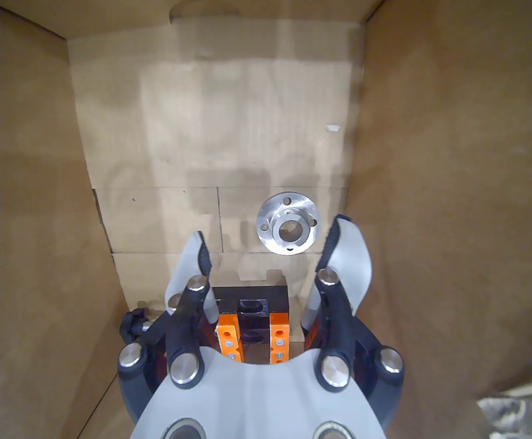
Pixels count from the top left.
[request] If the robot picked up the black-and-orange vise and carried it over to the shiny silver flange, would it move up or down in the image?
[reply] up
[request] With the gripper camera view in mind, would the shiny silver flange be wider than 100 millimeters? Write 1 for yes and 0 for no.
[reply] 0
